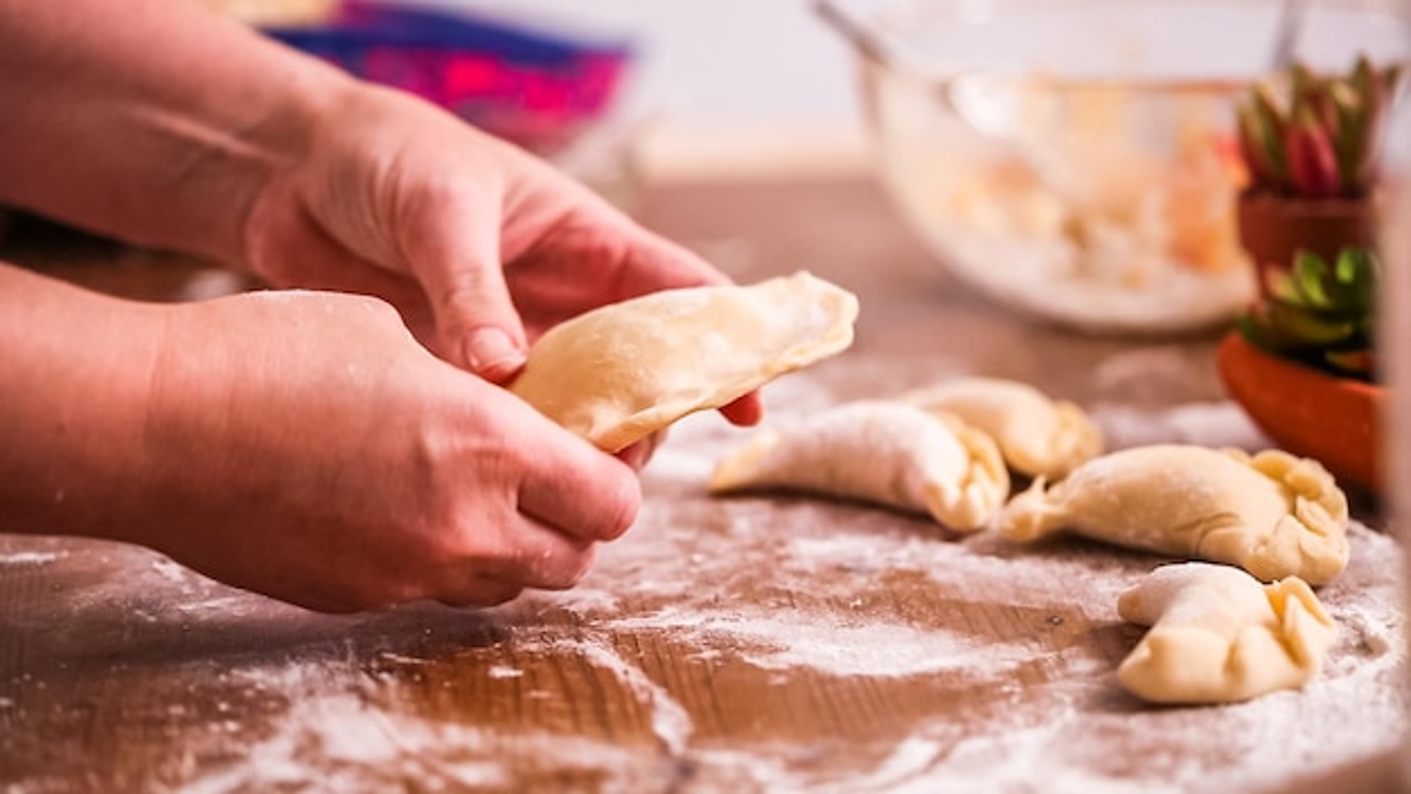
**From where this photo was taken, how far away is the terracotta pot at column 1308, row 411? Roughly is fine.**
Approximately 0.91 meters.

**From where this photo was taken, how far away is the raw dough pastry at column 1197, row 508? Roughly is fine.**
Approximately 0.85 meters.

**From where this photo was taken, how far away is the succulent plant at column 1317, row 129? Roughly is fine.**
Approximately 1.01 meters.

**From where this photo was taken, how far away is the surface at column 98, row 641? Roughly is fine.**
Approximately 0.81 meters.

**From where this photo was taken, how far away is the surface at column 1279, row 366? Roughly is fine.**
Approximately 0.92 meters.

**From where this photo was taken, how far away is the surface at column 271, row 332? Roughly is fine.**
Approximately 0.76 meters.

